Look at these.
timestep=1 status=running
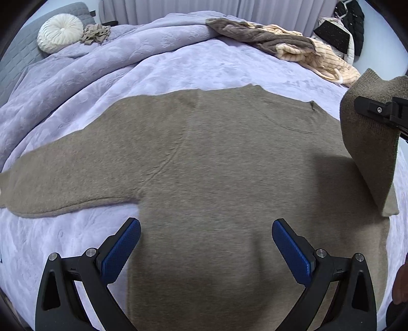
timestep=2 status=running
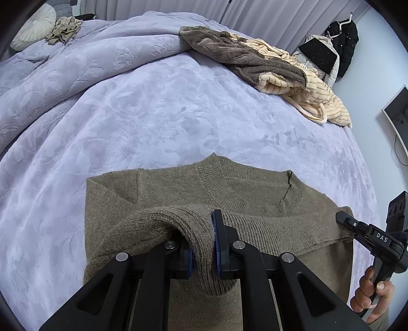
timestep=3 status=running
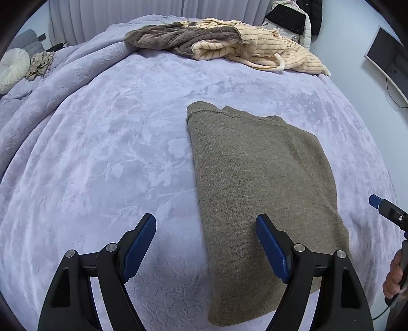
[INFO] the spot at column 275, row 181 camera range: 6 inches.
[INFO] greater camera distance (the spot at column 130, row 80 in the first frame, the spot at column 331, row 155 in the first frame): The spot at column 130, row 80 in the first frame.
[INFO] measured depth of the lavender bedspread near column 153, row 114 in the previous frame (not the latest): 8 inches.
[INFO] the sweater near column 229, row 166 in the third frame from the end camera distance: 7 inches.
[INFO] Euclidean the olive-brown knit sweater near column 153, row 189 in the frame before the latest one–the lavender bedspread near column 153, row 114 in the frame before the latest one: 5 inches.
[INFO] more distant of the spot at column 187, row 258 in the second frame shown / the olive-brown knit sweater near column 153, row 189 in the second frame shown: The olive-brown knit sweater near column 153, row 189 in the second frame shown.
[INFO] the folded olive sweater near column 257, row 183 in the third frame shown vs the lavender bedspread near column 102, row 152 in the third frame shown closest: The folded olive sweater.
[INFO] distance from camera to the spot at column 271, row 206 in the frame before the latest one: 8 inches.
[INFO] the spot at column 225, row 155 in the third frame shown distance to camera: 7 inches.
